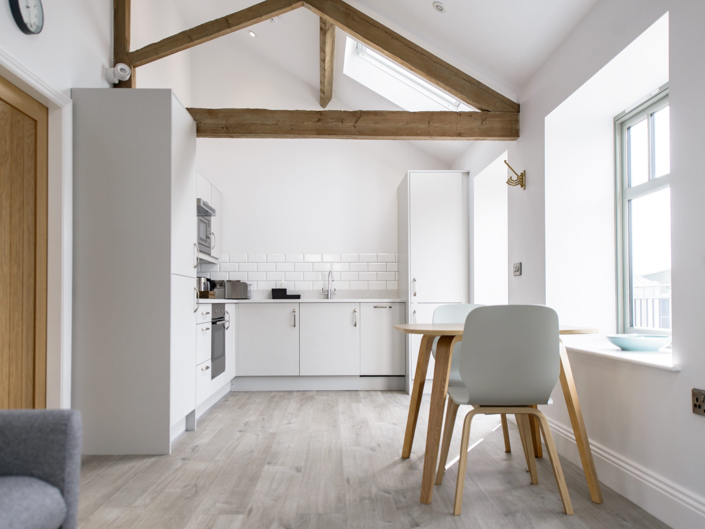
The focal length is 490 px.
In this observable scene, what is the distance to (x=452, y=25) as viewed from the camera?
11.0ft

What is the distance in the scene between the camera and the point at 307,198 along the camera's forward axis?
18.0ft

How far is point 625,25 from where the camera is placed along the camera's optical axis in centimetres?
238

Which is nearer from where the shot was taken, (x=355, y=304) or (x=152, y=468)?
(x=152, y=468)

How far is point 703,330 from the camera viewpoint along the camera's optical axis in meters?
1.84

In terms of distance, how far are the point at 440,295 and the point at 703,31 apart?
315 centimetres

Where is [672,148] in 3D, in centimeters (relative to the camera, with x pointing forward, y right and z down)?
(203, 130, -47)

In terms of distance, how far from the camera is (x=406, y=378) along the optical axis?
4.74m

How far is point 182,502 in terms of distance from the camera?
2.15 meters

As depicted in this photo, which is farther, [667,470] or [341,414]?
[341,414]

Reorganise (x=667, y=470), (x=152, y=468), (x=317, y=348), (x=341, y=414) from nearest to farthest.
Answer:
(x=667, y=470) → (x=152, y=468) → (x=341, y=414) → (x=317, y=348)

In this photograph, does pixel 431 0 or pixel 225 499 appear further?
pixel 431 0

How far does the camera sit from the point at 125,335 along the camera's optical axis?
9.29 ft

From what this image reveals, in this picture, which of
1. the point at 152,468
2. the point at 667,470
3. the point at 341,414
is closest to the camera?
the point at 667,470

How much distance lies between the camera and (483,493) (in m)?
2.27

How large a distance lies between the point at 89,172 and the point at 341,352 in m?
2.81

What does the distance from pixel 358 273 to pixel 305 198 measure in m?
1.02

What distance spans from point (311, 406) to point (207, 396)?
0.86 m

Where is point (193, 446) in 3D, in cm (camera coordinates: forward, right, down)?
(299, -97, 111)

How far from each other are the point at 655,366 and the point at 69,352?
2.94 meters

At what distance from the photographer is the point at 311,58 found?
16.7 feet

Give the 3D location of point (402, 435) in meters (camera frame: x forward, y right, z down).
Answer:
(3.26, 0.33, 1.12)

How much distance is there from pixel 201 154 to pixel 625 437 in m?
4.73
